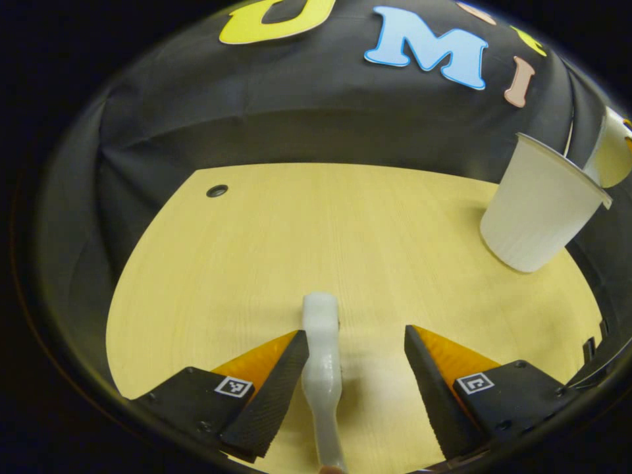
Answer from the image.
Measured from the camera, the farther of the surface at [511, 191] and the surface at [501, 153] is the surface at [501, 153].
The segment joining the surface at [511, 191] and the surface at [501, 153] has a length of 14.6 inches.
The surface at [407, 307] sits 8.6 inches from the camera.
